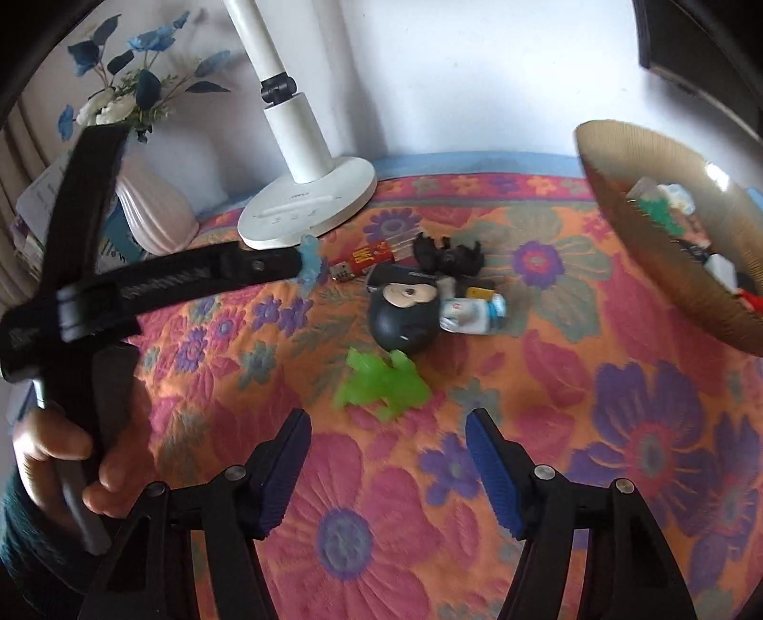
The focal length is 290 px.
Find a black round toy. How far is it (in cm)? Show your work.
Position in the image: (404, 313)
Opposite edges: (368, 319), (438, 319)
Apparent span = 438 - 368 = 70 px
True span ≈ 3.4 cm
Distance from the camera = focal length · true span / apparent span = 290 · 3.4 / 70 = 14.1 cm
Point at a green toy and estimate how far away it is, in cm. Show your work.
Position in the image: (398, 386)
Opposite edges: (352, 374), (430, 398)
Apparent span = √((430 - 352)² + (398 - 374)²) = 82 px
True span ≈ 3.9 cm
Distance from the camera = focal length · true span / apparent span = 290 · 3.9 / 82 = 13.8 cm
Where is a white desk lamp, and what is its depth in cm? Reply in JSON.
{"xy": [324, 190], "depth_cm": 26.3}
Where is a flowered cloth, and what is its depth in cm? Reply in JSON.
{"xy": [597, 375], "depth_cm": 12.8}
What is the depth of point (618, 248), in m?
0.168
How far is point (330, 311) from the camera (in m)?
0.193
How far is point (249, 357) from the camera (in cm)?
18.7
